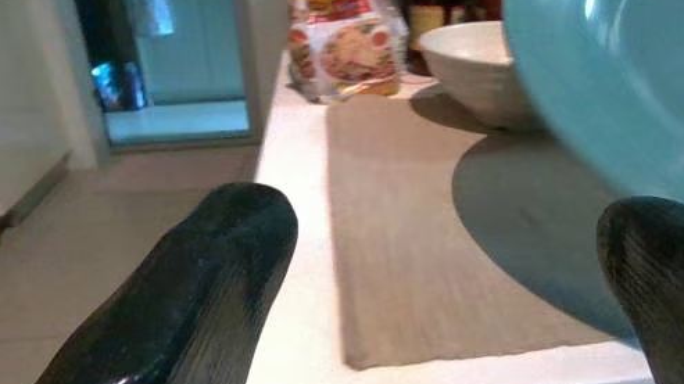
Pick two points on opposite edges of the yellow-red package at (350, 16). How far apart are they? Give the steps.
Actual size ≈ 9.9 cm
Opposite edges: (292, 13), (403, 20)
Apparent size = sqrt((403 - 292)^2 + (20 - 13)^2) = 111 px
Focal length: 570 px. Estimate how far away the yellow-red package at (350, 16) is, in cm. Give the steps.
Distance from the camera = focal length * actual size / apparent size = 570 * 9.9 / 111 = 50.8 cm
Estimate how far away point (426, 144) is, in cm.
40.1
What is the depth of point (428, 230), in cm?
29.1
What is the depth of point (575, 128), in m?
0.187
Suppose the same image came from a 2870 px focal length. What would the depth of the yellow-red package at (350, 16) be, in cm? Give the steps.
Distance from the camera = focal length * actual size / apparent size = 2870 * 9.9 / 111 = 256.0 cm
